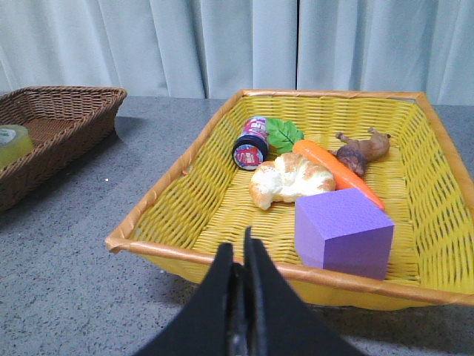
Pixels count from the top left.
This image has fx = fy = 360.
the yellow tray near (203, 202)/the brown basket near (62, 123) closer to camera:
The yellow tray.
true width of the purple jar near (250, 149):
4.2 cm.
